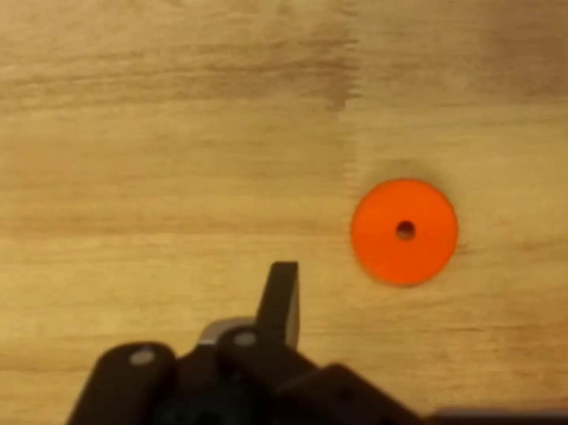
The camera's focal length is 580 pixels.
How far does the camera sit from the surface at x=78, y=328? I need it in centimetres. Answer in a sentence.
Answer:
Along the camera's viewing axis, the surface at x=78, y=328 is 21.6 centimetres out.
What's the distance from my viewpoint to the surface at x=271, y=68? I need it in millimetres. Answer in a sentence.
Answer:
Relative to the camera, the surface at x=271, y=68 sits at a depth of 206 millimetres.
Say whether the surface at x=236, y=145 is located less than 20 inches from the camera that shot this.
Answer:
Yep
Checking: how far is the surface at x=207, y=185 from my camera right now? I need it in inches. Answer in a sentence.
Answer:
In this image, the depth of the surface at x=207, y=185 is roughly 8.3 inches.
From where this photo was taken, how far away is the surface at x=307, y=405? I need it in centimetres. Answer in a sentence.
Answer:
The surface at x=307, y=405 has a depth from the camera of 8.8 centimetres.
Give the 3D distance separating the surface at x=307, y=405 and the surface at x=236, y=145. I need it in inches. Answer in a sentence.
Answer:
The segment joining the surface at x=307, y=405 and the surface at x=236, y=145 has a length of 5.3 inches.
